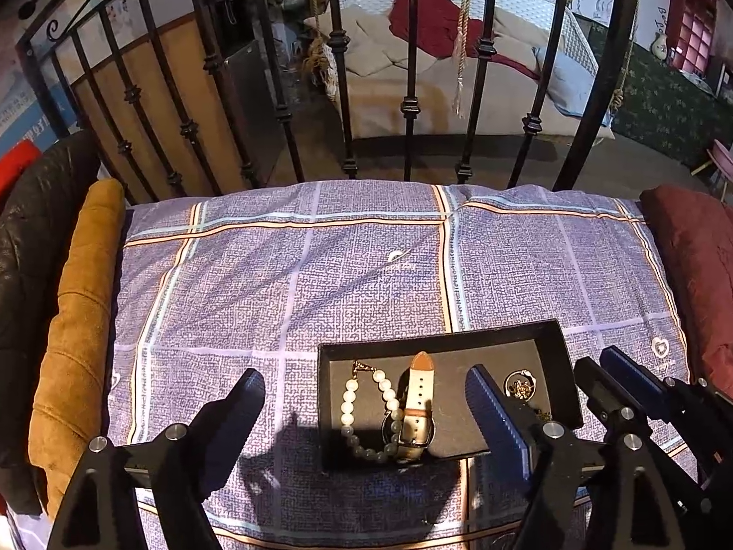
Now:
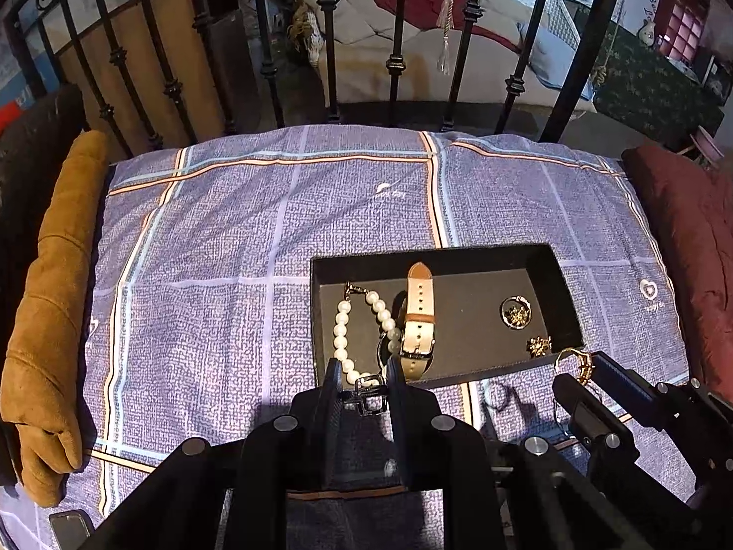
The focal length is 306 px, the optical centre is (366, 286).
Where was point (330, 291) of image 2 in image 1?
[339, 369]
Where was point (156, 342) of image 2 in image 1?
[175, 405]
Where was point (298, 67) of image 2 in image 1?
[319, 95]
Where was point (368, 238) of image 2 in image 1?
[377, 313]
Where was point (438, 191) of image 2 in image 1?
[450, 259]
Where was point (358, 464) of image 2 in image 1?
[359, 527]
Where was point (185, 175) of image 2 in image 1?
[199, 232]
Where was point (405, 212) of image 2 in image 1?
[415, 284]
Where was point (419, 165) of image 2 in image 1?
[432, 228]
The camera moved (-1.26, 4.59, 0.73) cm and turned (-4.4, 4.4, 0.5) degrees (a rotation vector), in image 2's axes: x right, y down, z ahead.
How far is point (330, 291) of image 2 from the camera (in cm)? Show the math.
Match in image 1: (339, 369)
Lens distortion: small
With the camera's turn undone = (339, 369) rotated by (4.4, -4.4, -0.5) degrees = (316, 345)
Parallax in y = 345 - 291 = 54 px
Pixels from centre = 345 - 286 = 59 px
Depth = (focal length * move down - pixels from centre * move ahead) / parallax = (306 * 4.59 - 59 * 0.73) / 54 = (1404.54 - 43.07) / 54 = 1361.47 / 54 = 25.2 cm
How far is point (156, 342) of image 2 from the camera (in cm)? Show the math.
Match in image 1: (175, 405)
Lens distortion: too large to triangulate
Estimated depth ≈ 21.2 cm
